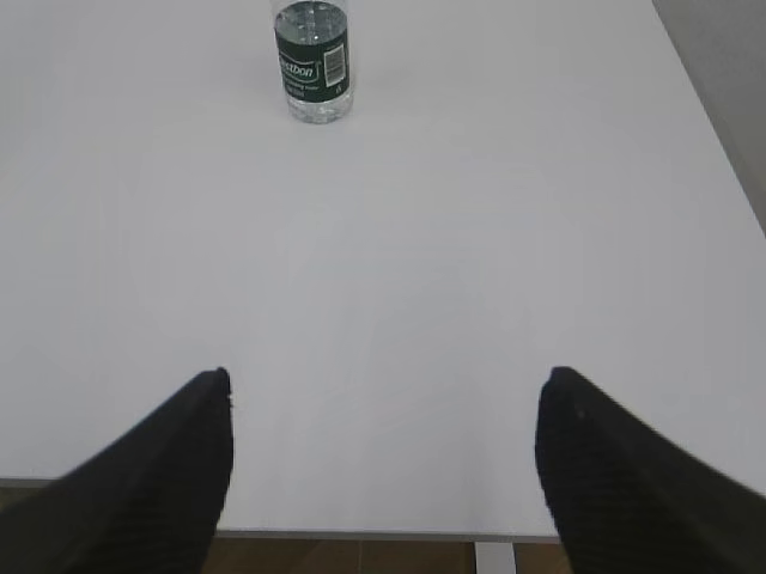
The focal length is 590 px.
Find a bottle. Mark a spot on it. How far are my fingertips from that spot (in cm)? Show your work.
Where the fingertips would meet: pixel (379, 388), depth ≈ 12.1 cm
Bottle: pixel (312, 29), depth ≈ 44.1 cm
Forward = object depth − fingertip depth = 44.1 − 12.1 = 32.0 cm
Right of the fingertips ≈ -5.3 cm
Down from the fingertips ≈ -20.2 cm
Distance = √(forward² + right² + down²) = √(32.0² + (-5.3)² + (-20.2)²) = 38.2 cm
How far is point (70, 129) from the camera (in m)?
0.505
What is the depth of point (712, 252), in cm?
42.6
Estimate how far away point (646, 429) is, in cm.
9.1
